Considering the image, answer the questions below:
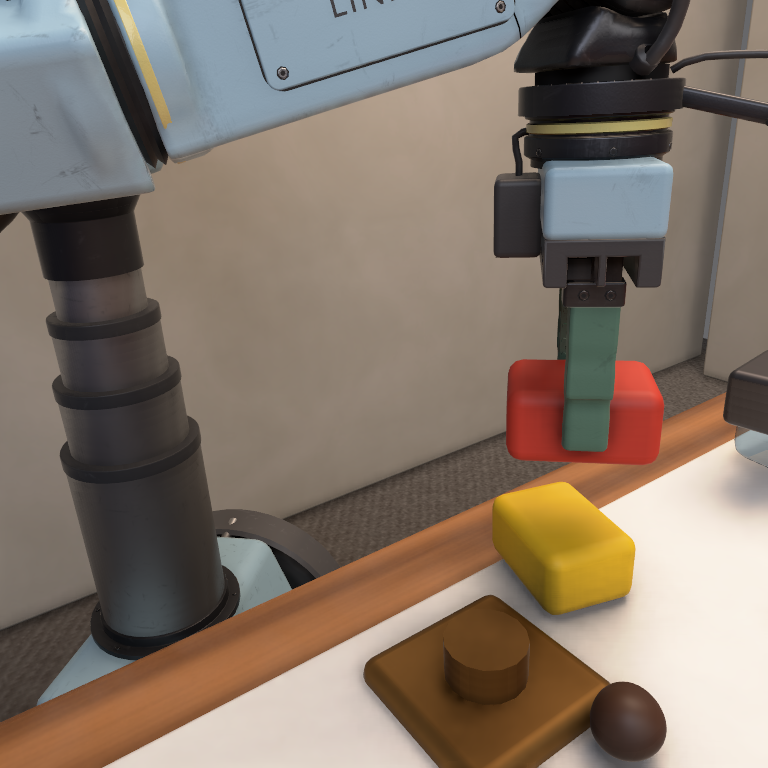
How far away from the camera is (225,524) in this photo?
3.725 feet

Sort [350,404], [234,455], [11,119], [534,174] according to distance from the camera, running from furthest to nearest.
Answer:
[350,404] > [234,455] > [534,174] > [11,119]

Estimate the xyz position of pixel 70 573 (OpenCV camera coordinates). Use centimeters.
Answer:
(-68.8, 41.6, 149.1)

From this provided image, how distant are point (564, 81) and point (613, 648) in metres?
0.271

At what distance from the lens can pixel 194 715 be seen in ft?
1.086

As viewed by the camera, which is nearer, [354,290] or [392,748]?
[392,748]

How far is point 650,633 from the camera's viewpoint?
1.162ft

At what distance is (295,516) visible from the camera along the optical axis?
179.5 cm

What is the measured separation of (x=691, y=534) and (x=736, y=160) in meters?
2.193

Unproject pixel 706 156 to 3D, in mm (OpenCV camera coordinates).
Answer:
(1119, -790, 2359)

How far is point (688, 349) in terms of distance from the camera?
8.688 feet

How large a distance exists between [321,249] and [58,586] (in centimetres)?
95.5

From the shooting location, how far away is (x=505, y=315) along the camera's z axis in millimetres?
2024

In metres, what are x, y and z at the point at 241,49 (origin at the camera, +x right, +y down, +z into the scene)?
(-0.048, -0.112, 0.228)

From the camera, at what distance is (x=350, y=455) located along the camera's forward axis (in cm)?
184.2

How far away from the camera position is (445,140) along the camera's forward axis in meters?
1.723

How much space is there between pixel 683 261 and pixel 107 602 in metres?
2.270

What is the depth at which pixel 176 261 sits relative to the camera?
1.426m

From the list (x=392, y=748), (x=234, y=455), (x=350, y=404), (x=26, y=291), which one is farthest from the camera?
(x=350, y=404)

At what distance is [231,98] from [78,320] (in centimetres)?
56.9

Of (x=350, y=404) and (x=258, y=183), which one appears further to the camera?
(x=350, y=404)

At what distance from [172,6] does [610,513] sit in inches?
15.21

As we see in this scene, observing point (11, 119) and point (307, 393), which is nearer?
point (11, 119)
